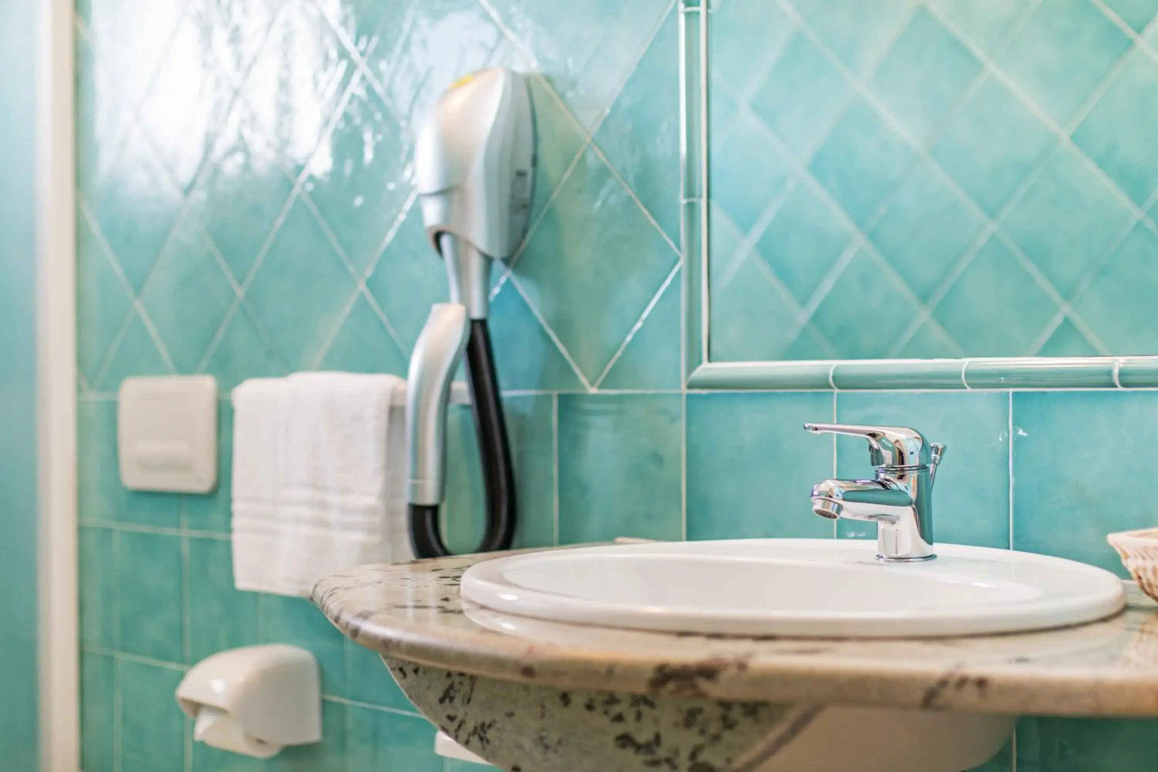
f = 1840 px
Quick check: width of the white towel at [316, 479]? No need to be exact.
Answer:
About 27 centimetres.
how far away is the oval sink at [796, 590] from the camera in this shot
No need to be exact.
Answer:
Somewhere near 172 centimetres.
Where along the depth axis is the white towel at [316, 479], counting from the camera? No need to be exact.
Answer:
Around 218 centimetres.
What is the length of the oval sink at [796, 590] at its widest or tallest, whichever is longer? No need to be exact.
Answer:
59 centimetres or so.
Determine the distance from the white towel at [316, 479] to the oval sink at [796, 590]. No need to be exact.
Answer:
The distance is about 70 centimetres.
